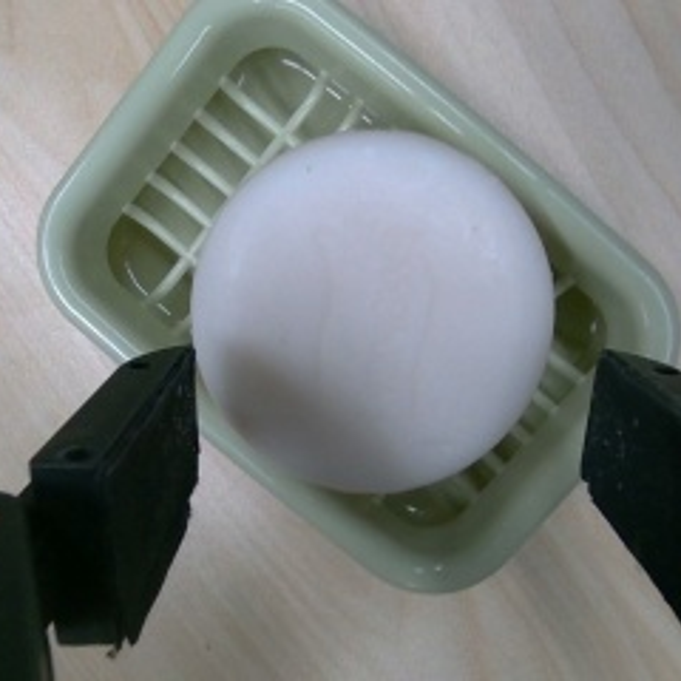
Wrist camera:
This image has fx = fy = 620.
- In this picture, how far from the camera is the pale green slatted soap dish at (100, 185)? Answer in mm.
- ~131 millimetres.
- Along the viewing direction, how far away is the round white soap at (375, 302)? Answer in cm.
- ~10.4 centimetres.
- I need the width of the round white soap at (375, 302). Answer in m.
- ~0.064 metres.
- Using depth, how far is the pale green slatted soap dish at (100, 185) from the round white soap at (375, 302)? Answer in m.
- ~0.068 metres.
